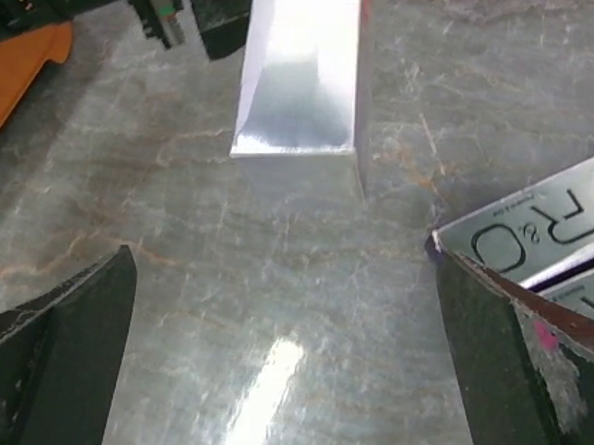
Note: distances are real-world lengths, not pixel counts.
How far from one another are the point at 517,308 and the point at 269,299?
0.25 m

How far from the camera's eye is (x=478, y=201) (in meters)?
0.34

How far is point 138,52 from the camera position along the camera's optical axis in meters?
0.44

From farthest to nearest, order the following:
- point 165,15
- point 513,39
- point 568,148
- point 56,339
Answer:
point 513,39 > point 568,148 > point 165,15 > point 56,339

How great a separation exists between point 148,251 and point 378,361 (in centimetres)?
16.7

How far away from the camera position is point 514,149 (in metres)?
0.35

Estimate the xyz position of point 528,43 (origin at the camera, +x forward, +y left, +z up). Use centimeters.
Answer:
(36.8, -15.6, 12.0)

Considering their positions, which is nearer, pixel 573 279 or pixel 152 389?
pixel 573 279

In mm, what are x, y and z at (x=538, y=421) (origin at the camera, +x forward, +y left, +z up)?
(93, -40, -32)

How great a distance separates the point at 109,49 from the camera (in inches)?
17.48

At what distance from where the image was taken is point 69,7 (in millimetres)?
233

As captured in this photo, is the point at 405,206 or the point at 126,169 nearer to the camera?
the point at 405,206

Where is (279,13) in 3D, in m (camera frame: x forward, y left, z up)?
(0.177, 0.006, 0.068)

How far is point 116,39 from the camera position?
0.45 m

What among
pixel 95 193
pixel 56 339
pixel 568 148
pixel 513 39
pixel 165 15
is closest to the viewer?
pixel 56 339

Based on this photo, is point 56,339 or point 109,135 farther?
point 109,135

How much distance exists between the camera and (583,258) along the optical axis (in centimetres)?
28.0

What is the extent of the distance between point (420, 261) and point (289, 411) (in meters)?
0.12

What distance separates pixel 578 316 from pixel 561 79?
302 millimetres

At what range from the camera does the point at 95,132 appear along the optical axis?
1.374 ft

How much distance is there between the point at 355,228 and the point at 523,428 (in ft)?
0.84

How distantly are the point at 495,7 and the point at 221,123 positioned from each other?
0.688ft

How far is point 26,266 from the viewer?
1.288 feet
